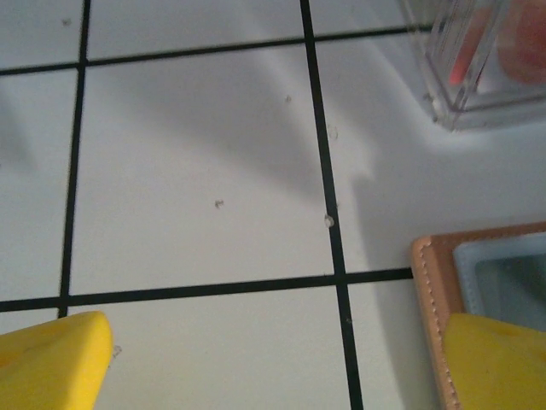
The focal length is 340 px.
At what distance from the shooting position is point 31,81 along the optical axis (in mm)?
146

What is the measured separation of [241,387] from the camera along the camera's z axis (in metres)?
0.111

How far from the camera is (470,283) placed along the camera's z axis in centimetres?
10.8

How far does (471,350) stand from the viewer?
0.082 meters

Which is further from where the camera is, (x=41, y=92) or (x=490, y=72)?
(x=41, y=92)

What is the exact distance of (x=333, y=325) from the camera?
11.4 cm

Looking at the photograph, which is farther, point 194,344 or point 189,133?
point 189,133

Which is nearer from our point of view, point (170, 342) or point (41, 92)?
point (170, 342)

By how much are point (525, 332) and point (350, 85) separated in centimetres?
10.2

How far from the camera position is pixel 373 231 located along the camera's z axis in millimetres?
121

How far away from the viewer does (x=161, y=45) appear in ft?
0.481

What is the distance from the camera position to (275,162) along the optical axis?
13.0 cm

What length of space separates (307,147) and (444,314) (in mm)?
75

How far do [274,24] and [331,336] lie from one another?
12.9 centimetres

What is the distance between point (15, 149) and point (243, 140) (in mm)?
95

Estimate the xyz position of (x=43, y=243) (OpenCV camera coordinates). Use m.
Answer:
(-0.086, 0.014, 0.127)

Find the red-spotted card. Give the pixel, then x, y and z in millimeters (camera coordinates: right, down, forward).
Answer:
[527, 47], at (84, -52, 109)

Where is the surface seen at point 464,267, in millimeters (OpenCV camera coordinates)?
(64, 20, 110)
